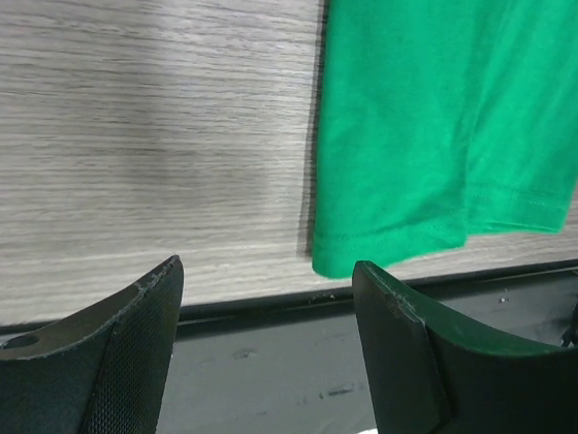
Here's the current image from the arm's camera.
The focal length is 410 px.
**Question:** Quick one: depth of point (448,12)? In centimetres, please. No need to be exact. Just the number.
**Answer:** 18

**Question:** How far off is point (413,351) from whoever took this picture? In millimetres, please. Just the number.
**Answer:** 90

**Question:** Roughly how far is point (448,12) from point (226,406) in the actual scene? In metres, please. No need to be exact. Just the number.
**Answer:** 0.23

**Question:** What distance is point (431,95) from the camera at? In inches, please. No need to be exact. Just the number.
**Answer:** 7

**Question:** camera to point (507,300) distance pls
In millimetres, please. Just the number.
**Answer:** 289

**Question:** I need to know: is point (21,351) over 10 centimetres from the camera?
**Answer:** No

